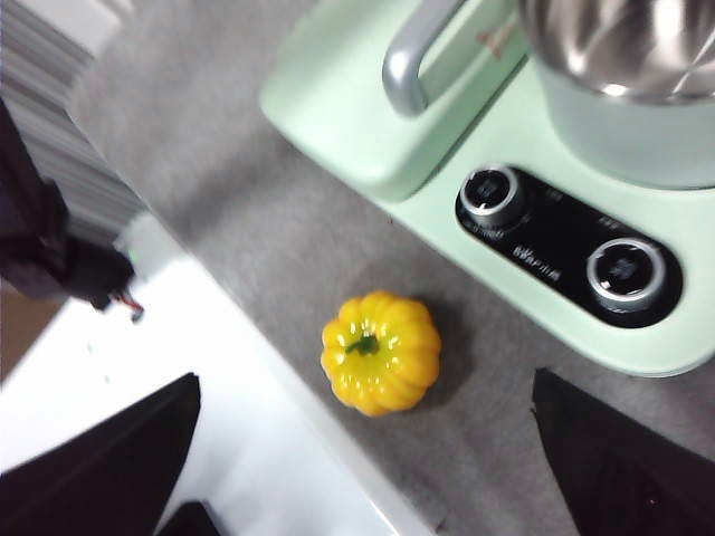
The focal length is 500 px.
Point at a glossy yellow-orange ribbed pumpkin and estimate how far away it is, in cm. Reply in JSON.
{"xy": [381, 353], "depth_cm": 31.8}
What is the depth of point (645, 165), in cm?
25.2
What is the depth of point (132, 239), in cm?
56.1
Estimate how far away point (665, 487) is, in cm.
7.5
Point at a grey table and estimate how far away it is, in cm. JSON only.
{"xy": [280, 257], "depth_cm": 45.1}
